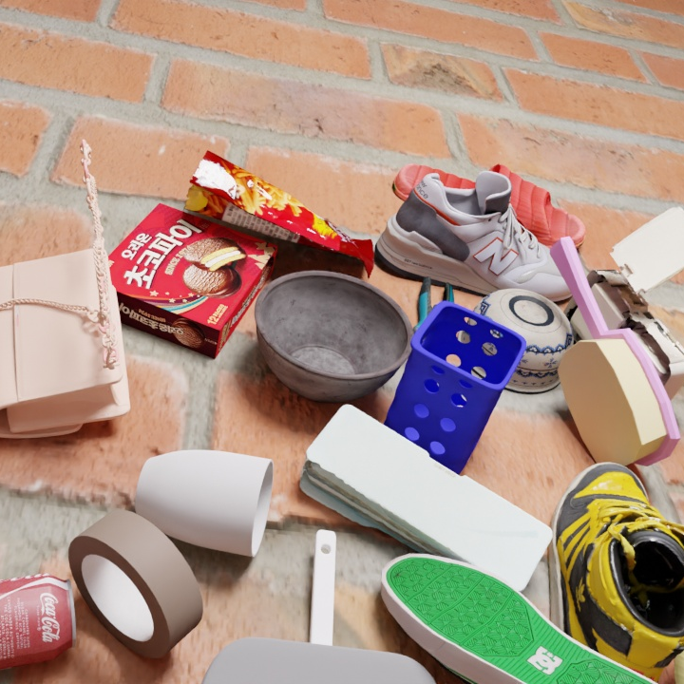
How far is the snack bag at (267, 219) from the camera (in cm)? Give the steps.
Edge pixels: (191, 178), (373, 245)
Physical size across the line of sight ≈ 20.4 cm
Apparent size = √((373 - 191)² + (245 - 178)²) = 194 px
Focal length ≈ 870 px
Depth = focal length · physical size / apparent size = 870 · 20.4 / 194 = 91.5 cm
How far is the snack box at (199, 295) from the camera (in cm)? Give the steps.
Edge pixels: (113, 250), (251, 304)
Physical size across the line of sight ≈ 14.5 cm
Apparent size = √((251 - 113)² + (304 - 250)²) = 148 px
Depth = focal length · physical size / apparent size = 870 · 14.5 / 148 = 85.2 cm
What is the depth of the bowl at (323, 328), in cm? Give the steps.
Edge pixels: (256, 331), (413, 331)
Physical size across the line of sight ≈ 14.3 cm
Apparent size = 413 - 256 = 157 px
Depth = focal length · physical size / apparent size = 870 · 14.3 / 157 = 79.2 cm
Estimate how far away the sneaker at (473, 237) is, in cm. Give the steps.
Edge pixels: (376, 262), (564, 279)
Physical size across the line of sight ≈ 20.6 cm
Apparent size = √((564 - 376)² + (279 - 262)²) = 189 px
Depth = focal length · physical size / apparent size = 870 · 20.6 / 189 = 94.8 cm
